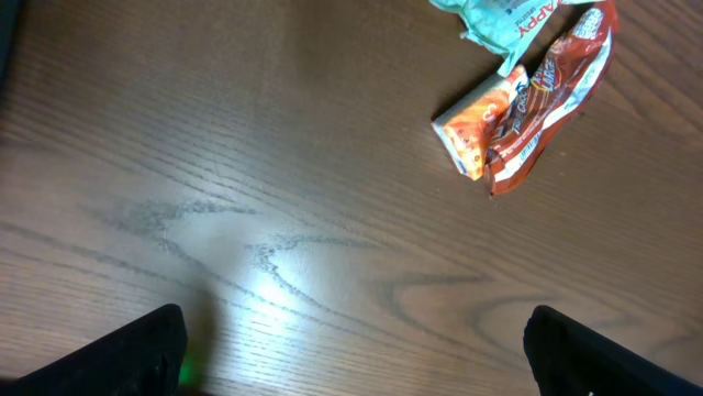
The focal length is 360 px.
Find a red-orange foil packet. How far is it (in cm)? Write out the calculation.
Position in the image: (567, 77)
Edge pixels: (531, 83), (574, 113)
Size in the image = √((574 - 531)² + (113 - 83)²) = 52 px
True size ≈ 3.7 cm
Distance from the camera = focal length · true size / size in the image = 360 · 3.7 / 52 = 25.6 cm
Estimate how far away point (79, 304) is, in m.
0.281
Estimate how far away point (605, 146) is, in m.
0.312
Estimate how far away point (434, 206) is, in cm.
30.3
